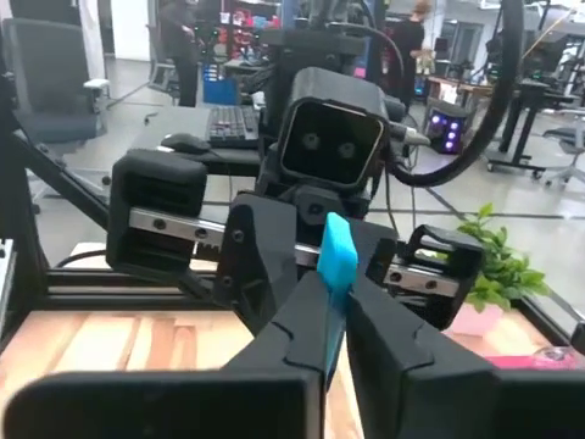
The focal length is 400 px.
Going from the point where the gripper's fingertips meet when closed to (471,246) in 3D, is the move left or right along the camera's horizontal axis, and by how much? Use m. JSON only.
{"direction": "right", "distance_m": 0.079}

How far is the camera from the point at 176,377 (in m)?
0.04

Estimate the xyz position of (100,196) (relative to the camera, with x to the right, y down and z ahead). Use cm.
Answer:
(-23.1, -2.7, 48.1)

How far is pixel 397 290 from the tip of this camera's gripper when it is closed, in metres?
0.12

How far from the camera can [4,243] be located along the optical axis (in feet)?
1.60

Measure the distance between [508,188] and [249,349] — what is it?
4.50m

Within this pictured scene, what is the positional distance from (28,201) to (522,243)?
10.646 ft

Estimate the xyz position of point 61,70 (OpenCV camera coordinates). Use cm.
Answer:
(-150.5, -97.3, 260.3)

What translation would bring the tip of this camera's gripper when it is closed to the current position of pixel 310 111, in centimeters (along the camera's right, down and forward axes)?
(-0.4, -7.1, 8.1)

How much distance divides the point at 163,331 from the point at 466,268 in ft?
1.46

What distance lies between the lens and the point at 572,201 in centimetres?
371.8

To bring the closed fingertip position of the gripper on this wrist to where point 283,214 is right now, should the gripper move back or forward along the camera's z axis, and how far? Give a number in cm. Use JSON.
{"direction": "forward", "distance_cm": 7.8}

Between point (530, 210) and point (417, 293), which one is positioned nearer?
point (417, 293)

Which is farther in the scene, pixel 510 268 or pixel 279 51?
pixel 510 268

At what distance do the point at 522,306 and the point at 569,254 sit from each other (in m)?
2.78

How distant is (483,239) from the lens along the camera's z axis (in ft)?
1.72

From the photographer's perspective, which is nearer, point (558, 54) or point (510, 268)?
point (510, 268)

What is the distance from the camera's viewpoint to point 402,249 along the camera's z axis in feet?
0.69

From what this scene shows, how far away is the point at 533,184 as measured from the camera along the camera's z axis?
13.512 feet

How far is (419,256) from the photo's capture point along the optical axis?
0.688 feet

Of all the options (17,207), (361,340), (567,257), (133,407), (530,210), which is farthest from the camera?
(530,210)

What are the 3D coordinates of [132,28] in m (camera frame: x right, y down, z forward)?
(-1.716, -2.043, 4.273)

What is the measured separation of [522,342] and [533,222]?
3249mm

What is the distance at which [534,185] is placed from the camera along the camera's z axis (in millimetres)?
4079

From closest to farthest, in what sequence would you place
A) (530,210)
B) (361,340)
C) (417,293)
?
(361,340), (417,293), (530,210)

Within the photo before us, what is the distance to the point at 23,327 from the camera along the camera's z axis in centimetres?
53.0

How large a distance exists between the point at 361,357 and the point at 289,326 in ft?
0.07
